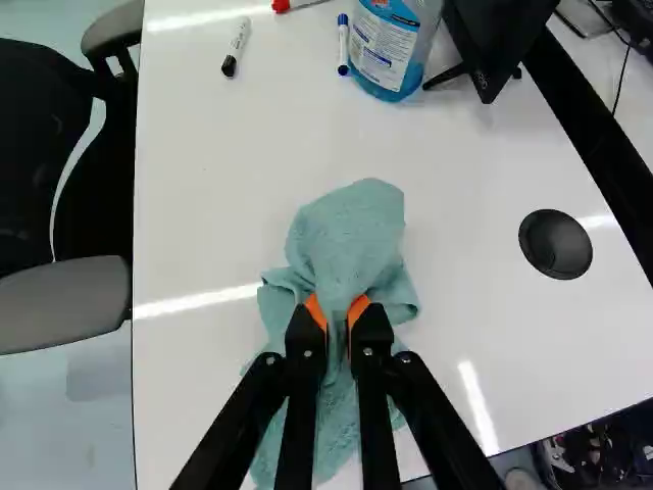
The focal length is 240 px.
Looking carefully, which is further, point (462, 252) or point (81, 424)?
point (81, 424)

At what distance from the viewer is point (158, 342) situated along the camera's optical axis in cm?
24.5

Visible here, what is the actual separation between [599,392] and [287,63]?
0.57 m

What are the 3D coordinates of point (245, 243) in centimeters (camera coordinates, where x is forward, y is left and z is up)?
(28.3, 10.5, 1.4)

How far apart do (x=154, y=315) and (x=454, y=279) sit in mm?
327

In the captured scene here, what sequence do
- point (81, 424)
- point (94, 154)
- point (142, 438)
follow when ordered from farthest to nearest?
point (81, 424) > point (94, 154) > point (142, 438)

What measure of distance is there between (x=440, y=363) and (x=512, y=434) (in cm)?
9.3

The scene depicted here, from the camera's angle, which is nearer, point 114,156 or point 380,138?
point 380,138

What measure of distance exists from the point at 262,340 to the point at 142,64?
17.60 inches

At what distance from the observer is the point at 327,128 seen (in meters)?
0.34

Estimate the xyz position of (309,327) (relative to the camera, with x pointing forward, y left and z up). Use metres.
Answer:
(0.130, 0.014, -0.038)

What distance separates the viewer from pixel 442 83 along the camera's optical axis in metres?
0.36

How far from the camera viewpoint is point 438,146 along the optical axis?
1.084ft

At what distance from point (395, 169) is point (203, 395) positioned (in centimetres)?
33.2

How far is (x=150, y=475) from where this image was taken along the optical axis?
20.9 centimetres

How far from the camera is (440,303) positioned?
0.27 metres

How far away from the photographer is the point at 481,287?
0.902 feet

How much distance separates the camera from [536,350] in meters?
0.26

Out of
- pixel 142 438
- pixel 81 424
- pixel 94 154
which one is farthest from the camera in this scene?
pixel 81 424

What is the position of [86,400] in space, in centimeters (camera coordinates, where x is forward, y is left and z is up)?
(92.0, 97.7, -57.0)

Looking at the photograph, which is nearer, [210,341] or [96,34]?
[210,341]

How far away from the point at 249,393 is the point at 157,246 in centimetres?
24.6

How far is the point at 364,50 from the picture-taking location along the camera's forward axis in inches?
12.22
